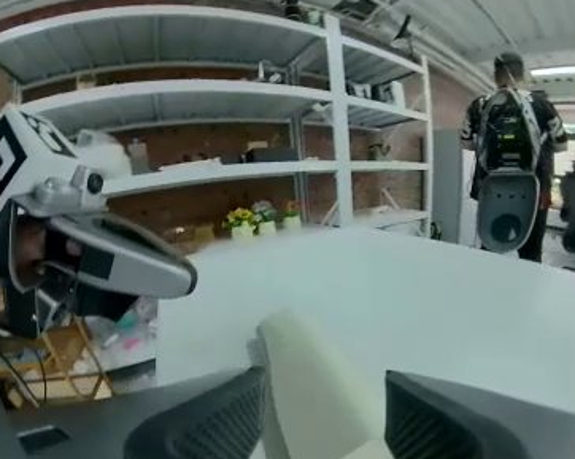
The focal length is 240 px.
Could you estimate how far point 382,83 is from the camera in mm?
2118

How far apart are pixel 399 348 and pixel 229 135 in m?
1.891

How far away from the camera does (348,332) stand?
0.243 metres

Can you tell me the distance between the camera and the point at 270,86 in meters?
1.218

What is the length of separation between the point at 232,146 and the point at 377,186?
1569mm

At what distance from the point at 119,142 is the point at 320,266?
68.97 inches

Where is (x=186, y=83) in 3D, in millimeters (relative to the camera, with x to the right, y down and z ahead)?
(-490, -700, 1052)

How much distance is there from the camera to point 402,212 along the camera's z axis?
200.8cm

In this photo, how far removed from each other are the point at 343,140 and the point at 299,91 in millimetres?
397

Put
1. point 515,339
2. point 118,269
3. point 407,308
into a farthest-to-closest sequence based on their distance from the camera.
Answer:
point 407,308 > point 515,339 > point 118,269

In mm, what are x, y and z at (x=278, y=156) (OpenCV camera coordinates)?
(-52, -401, 1310)

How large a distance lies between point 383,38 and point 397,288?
3.101m

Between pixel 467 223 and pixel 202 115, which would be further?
pixel 467 223

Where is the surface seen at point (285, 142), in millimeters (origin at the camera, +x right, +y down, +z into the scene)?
(-28, -735, 1990)

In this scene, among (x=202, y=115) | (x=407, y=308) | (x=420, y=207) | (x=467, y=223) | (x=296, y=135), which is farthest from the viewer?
(x=420, y=207)

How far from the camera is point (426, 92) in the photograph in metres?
1.743

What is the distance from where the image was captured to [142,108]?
4.047 ft

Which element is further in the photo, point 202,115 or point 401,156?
point 401,156

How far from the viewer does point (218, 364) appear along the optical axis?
21.2cm

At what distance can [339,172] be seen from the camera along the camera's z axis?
4.785ft

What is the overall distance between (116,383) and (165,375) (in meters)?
1.460

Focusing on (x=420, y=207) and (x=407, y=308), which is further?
(x=420, y=207)

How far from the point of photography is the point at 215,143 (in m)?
1.775
